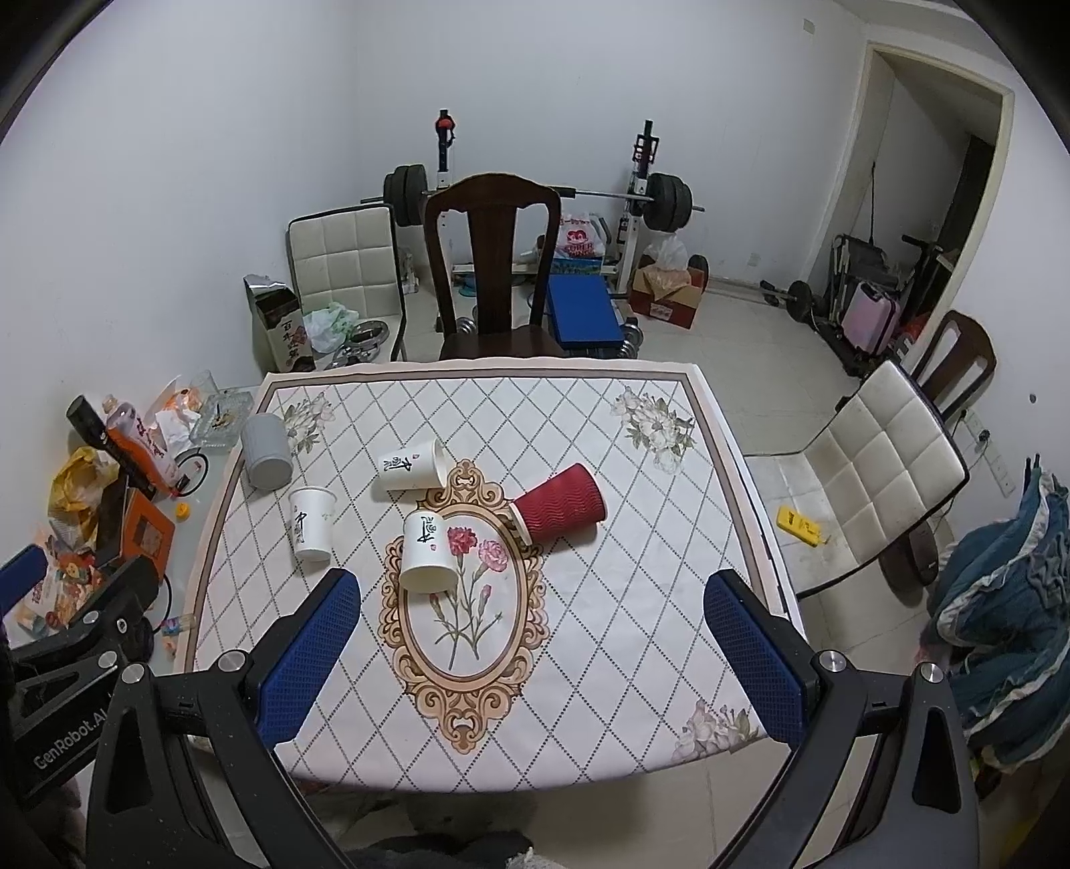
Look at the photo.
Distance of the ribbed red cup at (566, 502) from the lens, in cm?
Roughly 51.7 centimetres from the viewpoint.
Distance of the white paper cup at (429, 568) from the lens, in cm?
Roughly 45.9 centimetres from the viewpoint.
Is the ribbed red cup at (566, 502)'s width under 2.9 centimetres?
no
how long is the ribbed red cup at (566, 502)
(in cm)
close to 11.3 centimetres
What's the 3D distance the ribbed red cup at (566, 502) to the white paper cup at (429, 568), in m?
Best guess: 0.189 metres.
